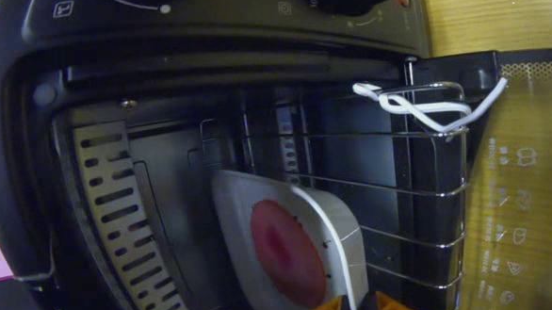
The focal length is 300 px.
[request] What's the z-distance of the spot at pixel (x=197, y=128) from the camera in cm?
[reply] 27.2
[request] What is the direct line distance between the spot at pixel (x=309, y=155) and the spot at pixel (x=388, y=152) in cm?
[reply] 5.9
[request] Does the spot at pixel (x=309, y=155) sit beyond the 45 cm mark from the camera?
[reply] No.
